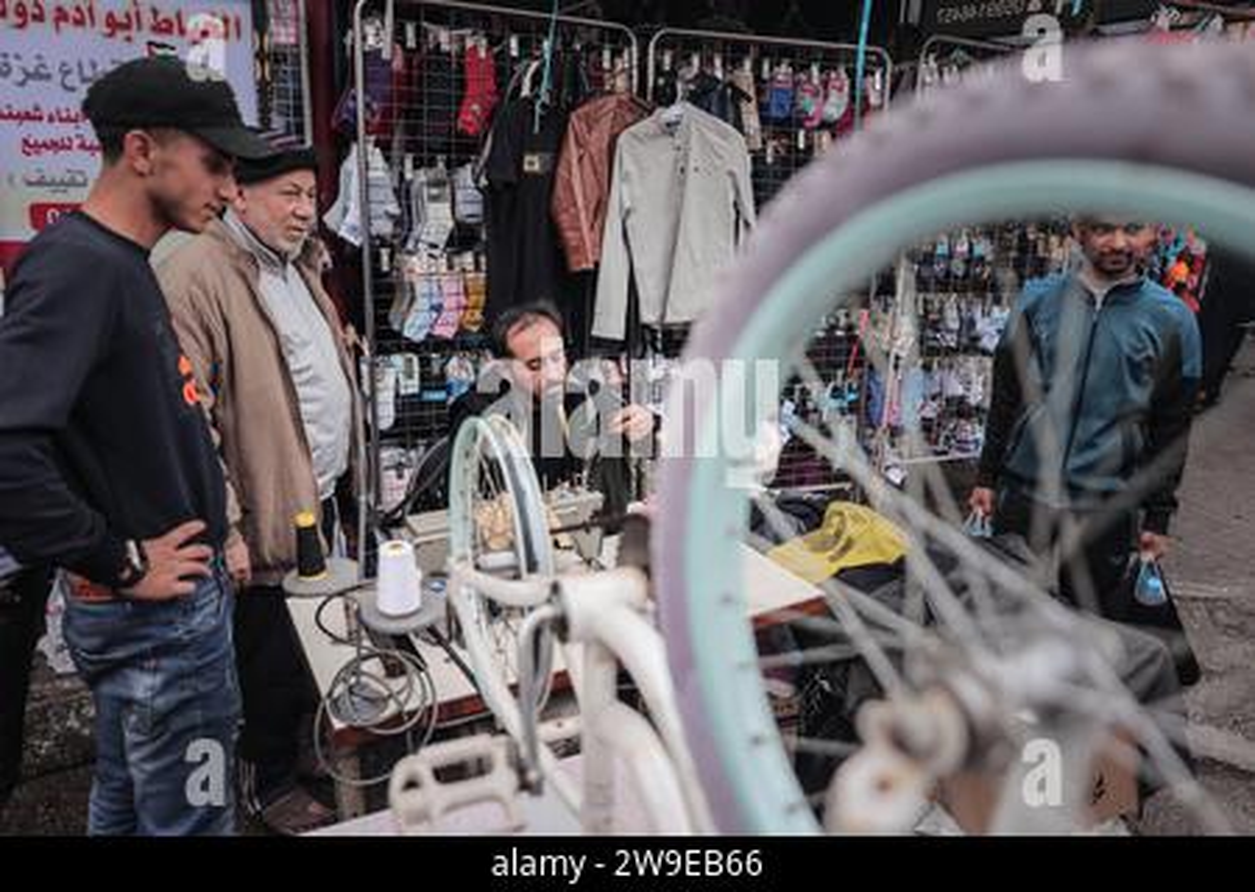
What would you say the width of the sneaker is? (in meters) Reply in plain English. About 0.1 m across.
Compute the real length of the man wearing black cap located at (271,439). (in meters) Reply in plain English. Estimated 1.6 m.
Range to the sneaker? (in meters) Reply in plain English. Depth: 2.7 m.
